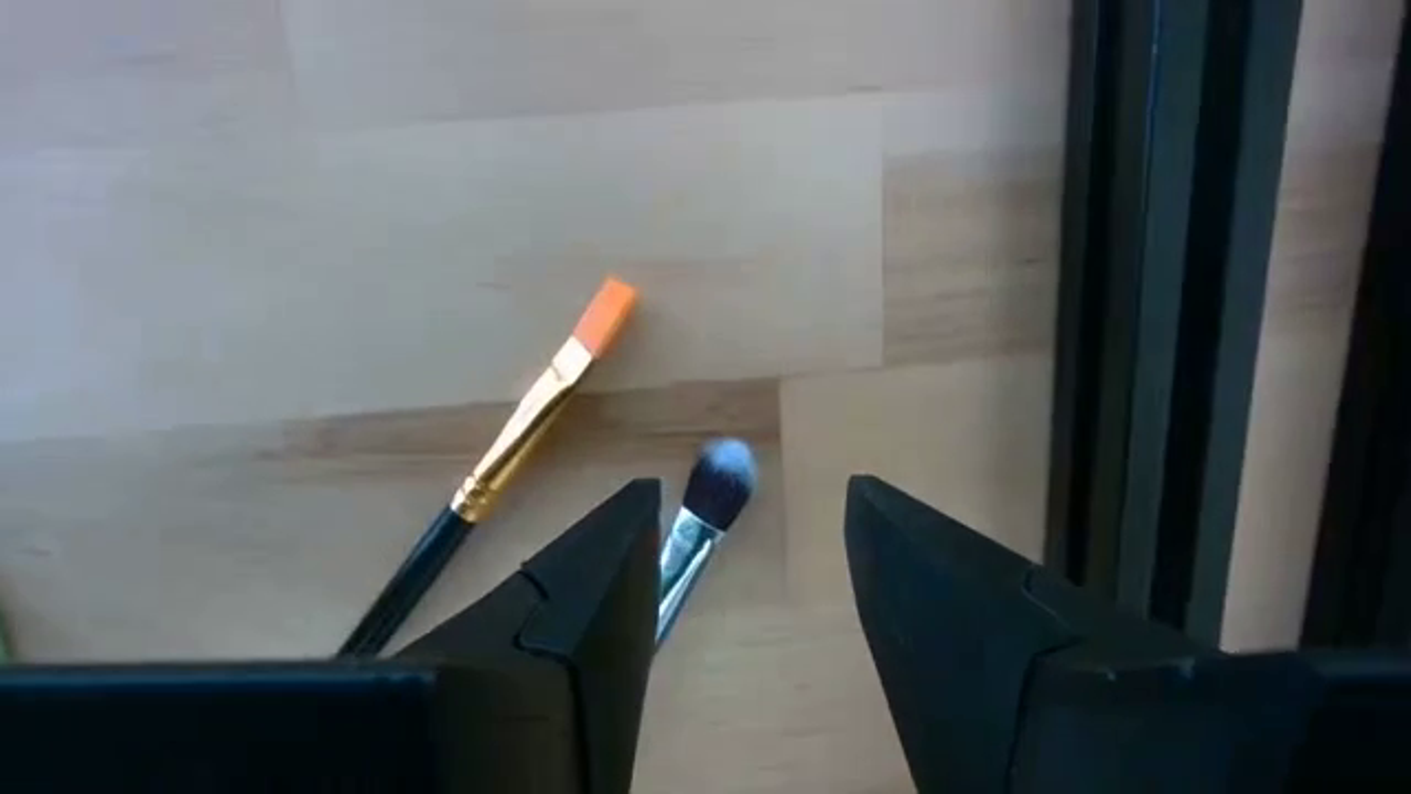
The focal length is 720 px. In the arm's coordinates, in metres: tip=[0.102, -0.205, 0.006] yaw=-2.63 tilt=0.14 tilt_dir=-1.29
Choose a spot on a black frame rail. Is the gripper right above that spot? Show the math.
Black frame rail: pixel (1147, 331)
Spot straight below the gripper: (761, 480)
Error right in the image ~ 0.056 m
Error up in the image ~ 0.027 m
Image right, in the arm's axes = (cos(yaw), sin(yaw)) = (cos(-2.63), sin(-2.63)) = (-0.872, -0.490)
Image up, in the arm's axes = (-sin(yaw), cos(yaw)) = (0.490, -0.872)
Move = error right * image right + error up * image up = 0.056 * (-0.872, -0.490) + 0.027 * (0.490, -0.872) = (-0.036, -0.051) m
Goal = tip + move = (0.102, -0.205) + (-0.036, -0.051) = (0.066, -0.256) m
Distance to move = sqrt((-0.036)**2 + (-0.051)**2) = 0.062 m
Lined up (within 0.02 m)? 0.062 >= 0.02, so no
